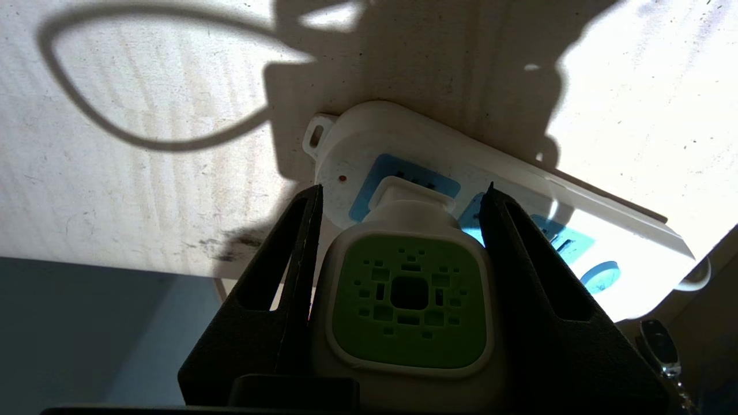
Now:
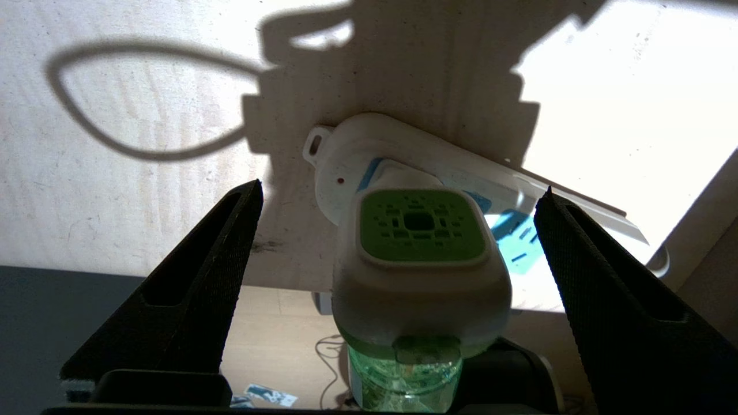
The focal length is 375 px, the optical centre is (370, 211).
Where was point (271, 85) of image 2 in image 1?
[267, 68]
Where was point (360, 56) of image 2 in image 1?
[368, 35]
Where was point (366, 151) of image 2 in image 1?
[373, 146]
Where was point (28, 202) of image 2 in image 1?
[22, 195]
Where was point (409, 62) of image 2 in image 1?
[423, 41]
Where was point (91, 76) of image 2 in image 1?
[70, 62]
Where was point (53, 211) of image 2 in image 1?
[48, 205]
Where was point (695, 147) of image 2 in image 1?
out of view
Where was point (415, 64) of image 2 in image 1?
[431, 43]
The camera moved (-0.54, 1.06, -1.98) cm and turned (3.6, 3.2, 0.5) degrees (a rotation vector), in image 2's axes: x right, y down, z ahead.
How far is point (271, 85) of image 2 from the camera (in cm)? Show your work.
Match in image 1: (267, 68)
Lens distortion: small
With the camera's turn undone = (267, 68) rotated by (-3.6, -3.2, -0.5) degrees = (245, 93)
Disparity in x = 245 - 271 = -26 px
Pixels from centre = 245 - 370 = -125 px
Depth = (focal length * move right - pixels from centre * move ahead) / disparity = (375 * (-0.54) - (-125) * (-1.98)) / (-26) = (-202.5 - 247.5) / (-26) = -450 / (-26) = 17.3 cm
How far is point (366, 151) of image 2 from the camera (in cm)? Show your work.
Match in image 1: (373, 146)
Lens distortion: small
With the camera's turn undone = (373, 146) rotated by (-3.6, -3.2, -0.5) degrees = (352, 170)
Disparity in y = 170 - 151 = 19 px
Pixels from centre = 170 - 211 = -41 px
Depth = (focal length * move down - pixels from centre * move ahead) / disparity = (375 * 1.06 - (-41) * (-1.98)) / 19 = (397.5 - 81.18) / 19 = 316.32 / 19 = 16.6 cm
